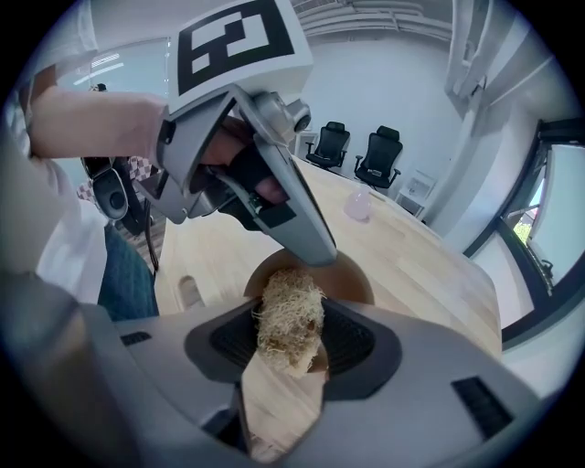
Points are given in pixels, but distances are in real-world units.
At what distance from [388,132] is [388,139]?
11.3 cm

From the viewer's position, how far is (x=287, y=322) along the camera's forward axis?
7.0cm

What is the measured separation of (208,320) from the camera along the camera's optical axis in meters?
0.052

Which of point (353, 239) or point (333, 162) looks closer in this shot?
point (353, 239)

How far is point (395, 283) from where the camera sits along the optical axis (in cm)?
23.3

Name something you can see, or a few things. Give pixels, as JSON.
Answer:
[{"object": "bowl", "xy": [352, 276]}]

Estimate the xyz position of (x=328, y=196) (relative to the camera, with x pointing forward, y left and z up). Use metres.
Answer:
(0.465, -0.125, 0.122)

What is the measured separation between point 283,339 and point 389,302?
0.782ft

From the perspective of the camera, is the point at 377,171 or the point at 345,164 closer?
the point at 377,171

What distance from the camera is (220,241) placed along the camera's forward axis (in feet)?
0.888

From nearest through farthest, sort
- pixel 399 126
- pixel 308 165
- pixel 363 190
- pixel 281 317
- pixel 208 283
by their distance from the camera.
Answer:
pixel 281 317
pixel 208 283
pixel 363 190
pixel 308 165
pixel 399 126

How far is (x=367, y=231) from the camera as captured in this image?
0.345m

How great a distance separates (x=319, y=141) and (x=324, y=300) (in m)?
2.660

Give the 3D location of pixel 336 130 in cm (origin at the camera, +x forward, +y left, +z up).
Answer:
(195.8, -74.3, 169.7)

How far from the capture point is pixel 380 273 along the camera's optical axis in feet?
0.816

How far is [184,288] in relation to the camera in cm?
18.9

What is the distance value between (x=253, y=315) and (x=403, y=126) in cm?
257.6

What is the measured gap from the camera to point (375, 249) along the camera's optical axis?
0.299 meters
